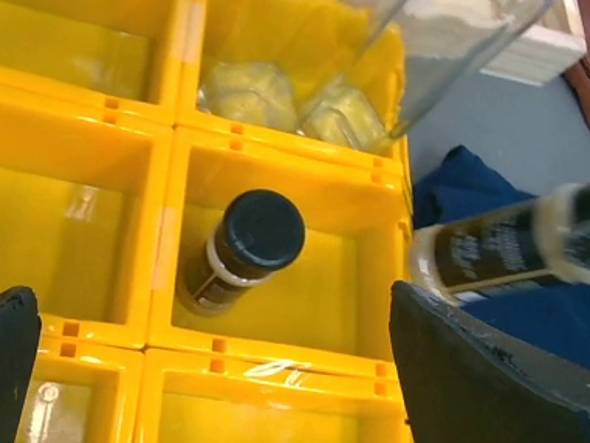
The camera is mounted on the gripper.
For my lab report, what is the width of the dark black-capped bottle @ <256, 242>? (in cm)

3.3 cm

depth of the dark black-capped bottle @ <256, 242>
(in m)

0.282 m

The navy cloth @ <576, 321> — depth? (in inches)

16.3 in

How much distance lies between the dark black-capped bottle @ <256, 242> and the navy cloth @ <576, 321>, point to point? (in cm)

27.3 cm

